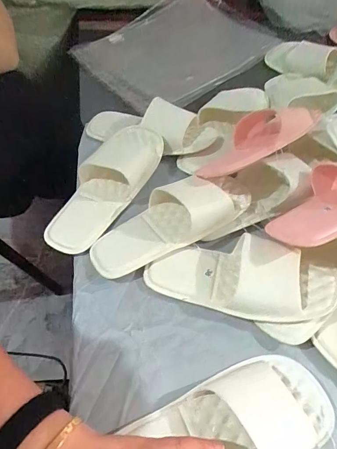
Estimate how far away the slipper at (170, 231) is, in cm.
46.1
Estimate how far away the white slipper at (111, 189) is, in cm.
49.6
